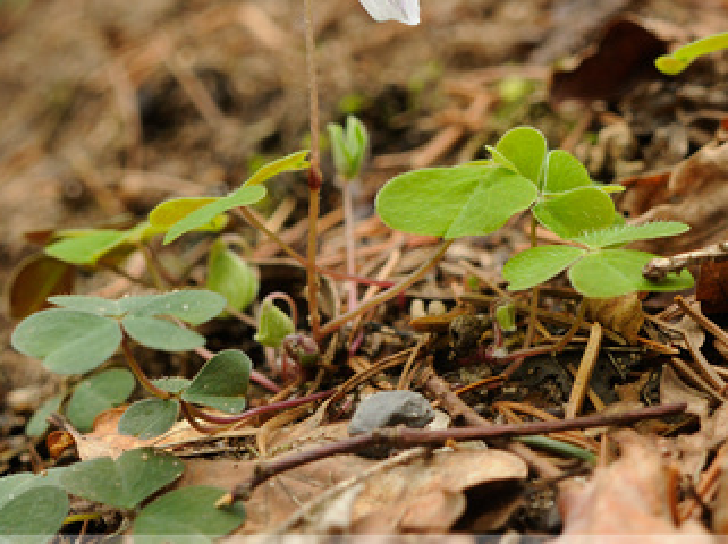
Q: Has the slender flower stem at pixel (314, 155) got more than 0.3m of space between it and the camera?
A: No.
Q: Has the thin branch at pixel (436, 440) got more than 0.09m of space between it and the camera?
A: Yes.
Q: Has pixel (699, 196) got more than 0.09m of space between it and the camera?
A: Yes.
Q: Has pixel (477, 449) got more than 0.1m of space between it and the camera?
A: Yes.
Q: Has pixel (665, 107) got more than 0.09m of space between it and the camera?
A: Yes.
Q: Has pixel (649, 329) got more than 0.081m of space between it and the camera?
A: Yes.
